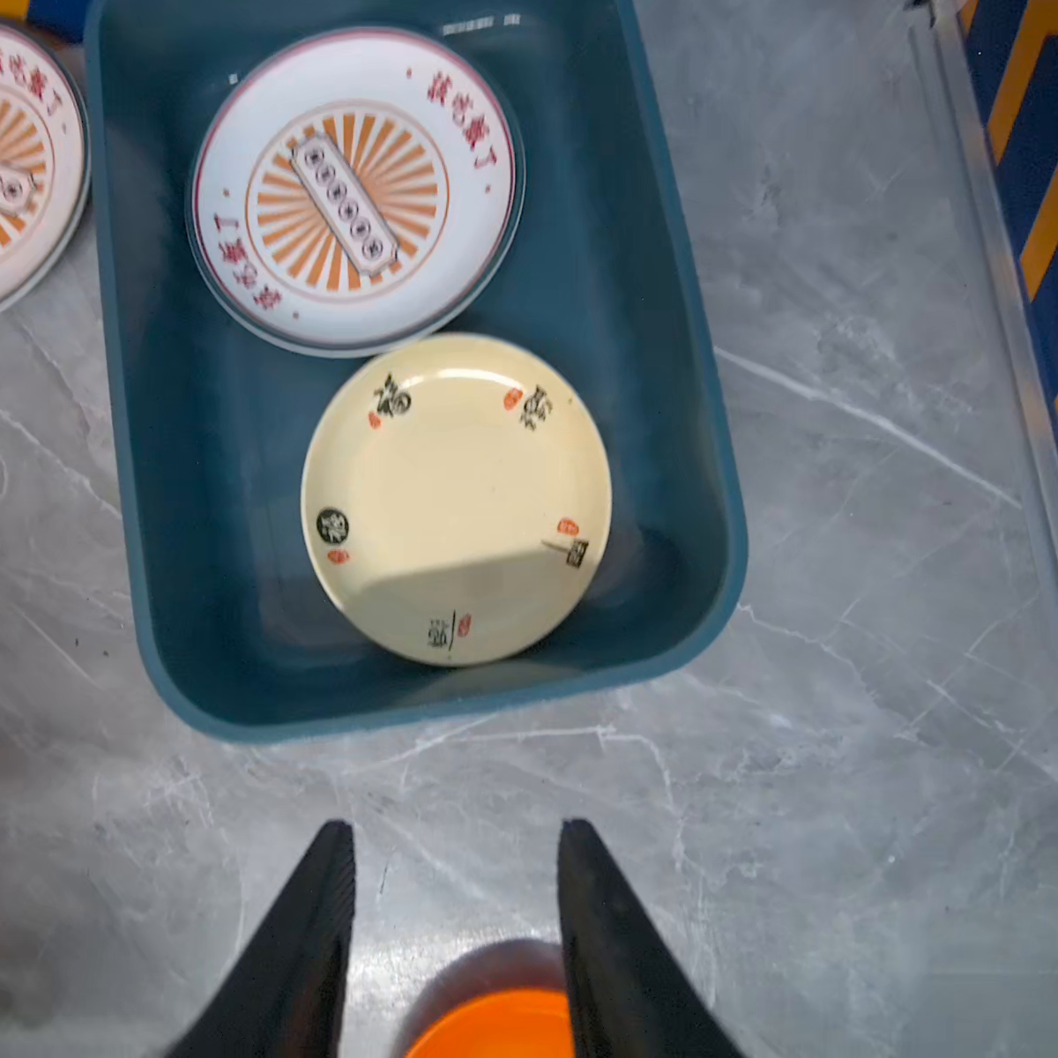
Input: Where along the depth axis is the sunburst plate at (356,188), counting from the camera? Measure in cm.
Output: 31.5
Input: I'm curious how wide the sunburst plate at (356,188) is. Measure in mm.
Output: 174
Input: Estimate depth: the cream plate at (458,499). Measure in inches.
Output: 11.9
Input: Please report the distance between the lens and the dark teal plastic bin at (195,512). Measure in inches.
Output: 11.2
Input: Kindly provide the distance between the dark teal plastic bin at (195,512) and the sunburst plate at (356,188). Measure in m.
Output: 0.179
